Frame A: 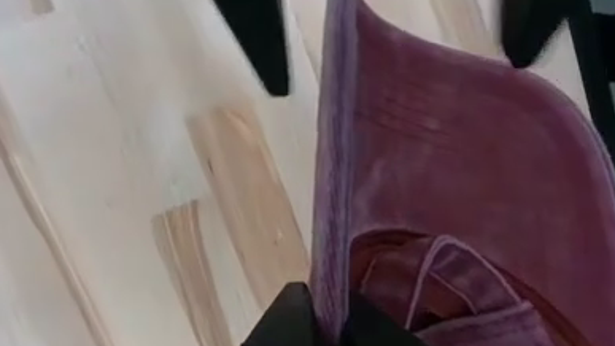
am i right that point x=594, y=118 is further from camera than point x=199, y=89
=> Yep
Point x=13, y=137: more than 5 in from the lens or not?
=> Yep
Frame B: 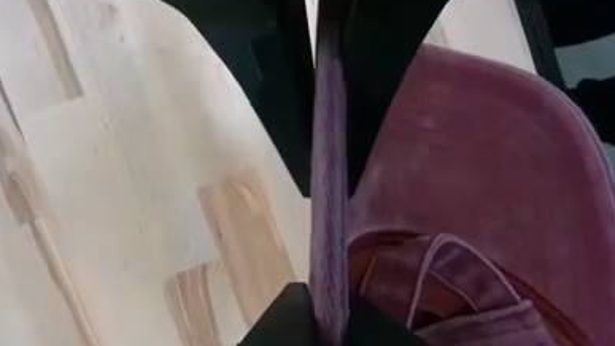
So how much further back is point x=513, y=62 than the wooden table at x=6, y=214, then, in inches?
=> 3.9
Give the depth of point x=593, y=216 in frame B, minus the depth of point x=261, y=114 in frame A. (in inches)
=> -5.3
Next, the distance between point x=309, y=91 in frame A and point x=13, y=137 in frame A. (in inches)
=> 6.9
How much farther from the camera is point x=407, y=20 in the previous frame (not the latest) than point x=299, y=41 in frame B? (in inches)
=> 9.5
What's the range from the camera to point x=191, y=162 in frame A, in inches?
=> 12.2
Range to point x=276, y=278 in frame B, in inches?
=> 13.6
